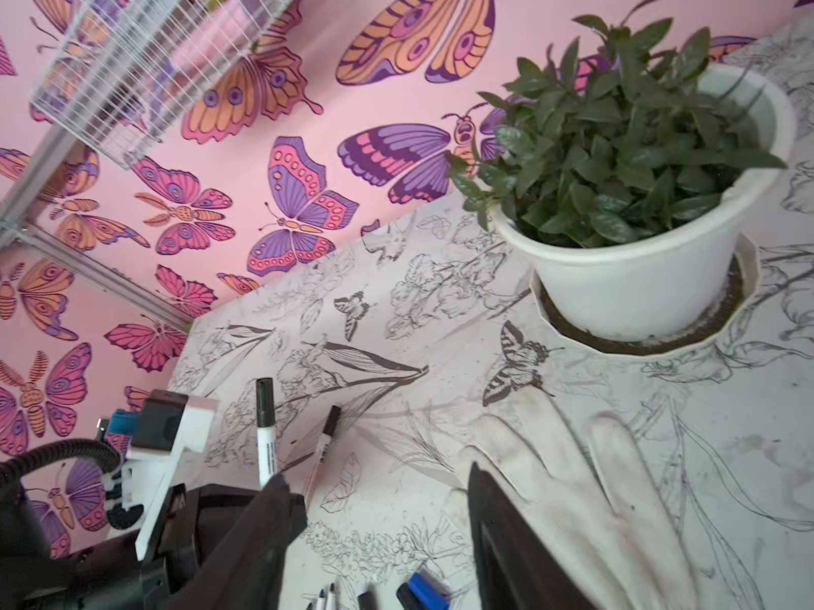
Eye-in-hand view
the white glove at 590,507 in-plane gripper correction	15.6 cm to the right / 15.5 cm down
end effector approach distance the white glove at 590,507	10.2 cm
